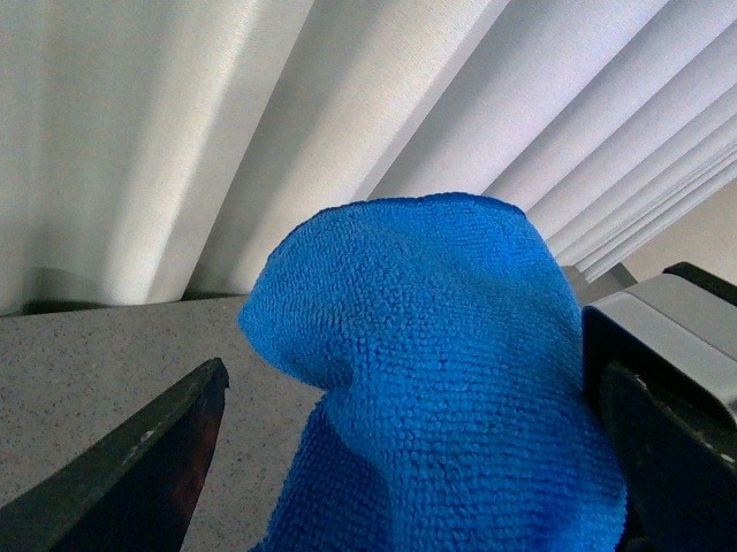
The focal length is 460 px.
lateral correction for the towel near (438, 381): 0.6 centimeters to the right.
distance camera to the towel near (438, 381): 9.5 centimeters.
